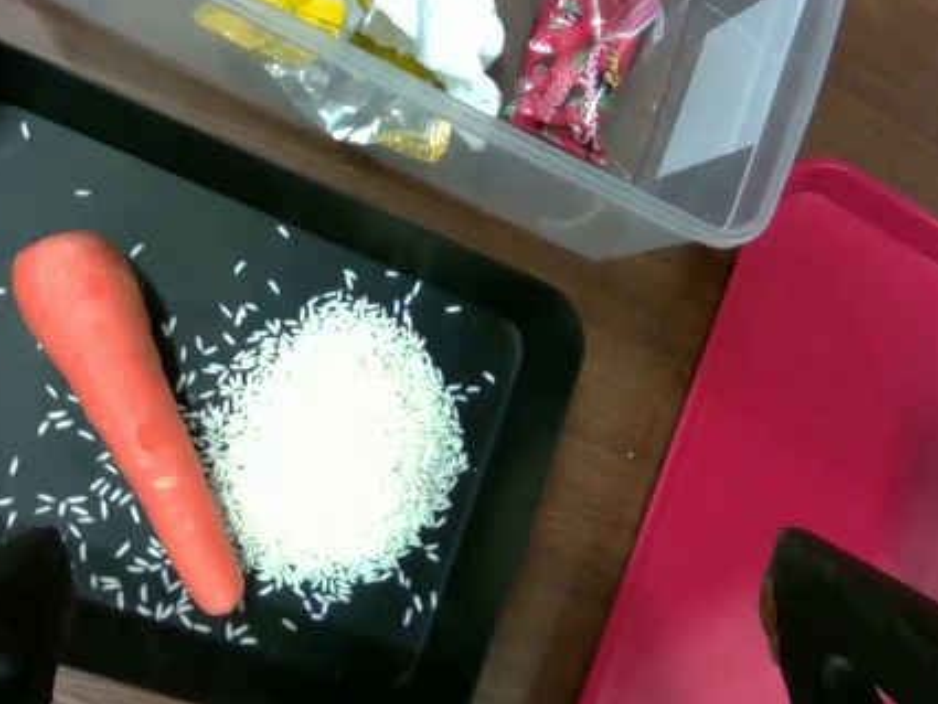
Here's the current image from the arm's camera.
- If the gripper moved right, as seen from its wrist camera, would that carry it toward the carrot?
- no
- Judged from the camera's view, is the sentence 'the carrot is not on the gripper's left' false or true?
- false
